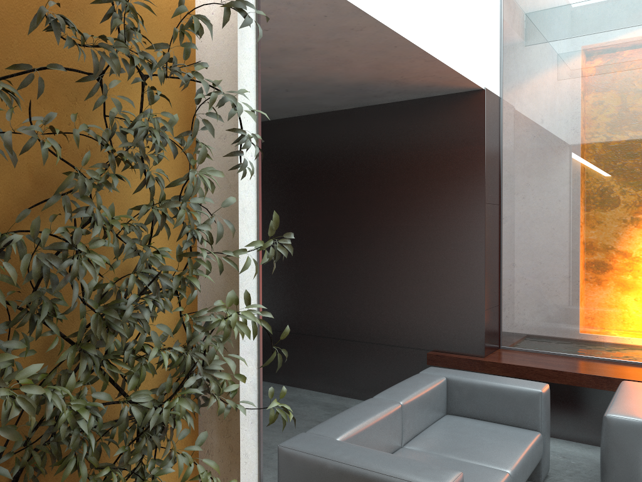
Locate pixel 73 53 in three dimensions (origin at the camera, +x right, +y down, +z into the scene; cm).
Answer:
(-88, -67, 198)

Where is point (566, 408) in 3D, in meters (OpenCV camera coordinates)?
(2.04, 1.39, 4.61)

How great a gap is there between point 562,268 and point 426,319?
4.29ft

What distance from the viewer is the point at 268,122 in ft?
20.8

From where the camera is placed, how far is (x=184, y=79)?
199 centimetres

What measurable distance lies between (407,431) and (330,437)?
84 cm

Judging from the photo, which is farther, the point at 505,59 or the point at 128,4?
the point at 505,59

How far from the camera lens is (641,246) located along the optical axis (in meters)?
4.70

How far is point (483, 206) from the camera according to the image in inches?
195

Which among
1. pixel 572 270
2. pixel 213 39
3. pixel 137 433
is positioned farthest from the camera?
pixel 572 270

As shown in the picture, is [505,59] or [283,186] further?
[283,186]

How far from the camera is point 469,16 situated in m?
4.63

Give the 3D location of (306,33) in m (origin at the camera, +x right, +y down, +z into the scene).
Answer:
(-0.09, -1.32, 3.54)

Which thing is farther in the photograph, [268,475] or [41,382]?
[268,475]

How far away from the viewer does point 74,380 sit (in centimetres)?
172

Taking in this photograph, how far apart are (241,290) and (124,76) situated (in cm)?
96

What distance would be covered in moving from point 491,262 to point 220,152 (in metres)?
3.44

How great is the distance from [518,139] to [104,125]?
4.18m

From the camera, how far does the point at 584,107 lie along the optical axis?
4.92m

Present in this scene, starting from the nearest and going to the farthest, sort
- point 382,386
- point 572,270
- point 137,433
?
point 137,433 < point 572,270 < point 382,386

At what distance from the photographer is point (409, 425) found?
3.60m

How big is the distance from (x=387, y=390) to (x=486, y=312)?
168cm

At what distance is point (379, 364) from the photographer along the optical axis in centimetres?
559
